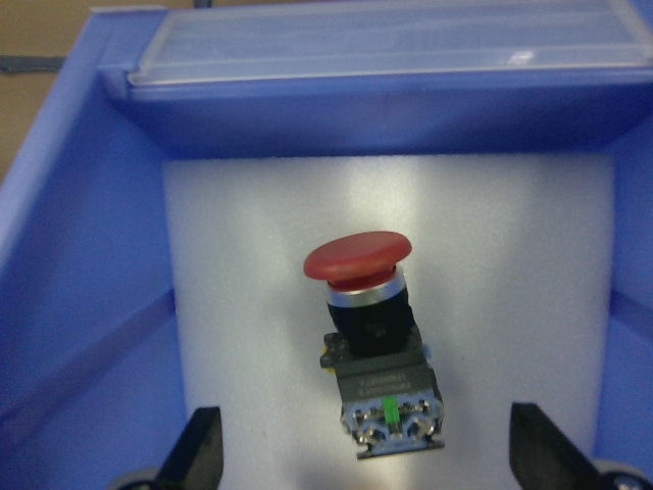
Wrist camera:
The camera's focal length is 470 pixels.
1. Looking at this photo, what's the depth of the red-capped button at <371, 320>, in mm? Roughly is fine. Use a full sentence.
From where the picture was taken, the red-capped button at <371, 320> is about 176 millimeters away.
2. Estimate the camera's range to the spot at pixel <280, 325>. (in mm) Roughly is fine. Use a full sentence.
The spot at pixel <280, 325> appears at a camera distance of 213 millimeters.
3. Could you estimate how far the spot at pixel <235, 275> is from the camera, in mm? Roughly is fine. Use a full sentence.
The camera sees the spot at pixel <235, 275> at a depth of 210 millimeters.
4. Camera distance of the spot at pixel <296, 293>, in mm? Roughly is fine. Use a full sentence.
The spot at pixel <296, 293> appears at a camera distance of 210 millimeters.
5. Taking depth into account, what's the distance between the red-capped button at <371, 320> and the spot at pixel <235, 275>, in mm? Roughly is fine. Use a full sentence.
The Euclidean distance from the red-capped button at <371, 320> to the spot at pixel <235, 275> measures 68 millimeters.
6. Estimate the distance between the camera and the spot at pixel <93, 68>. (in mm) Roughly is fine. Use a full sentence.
Measured from the camera, the spot at pixel <93, 68> is 150 millimeters away.
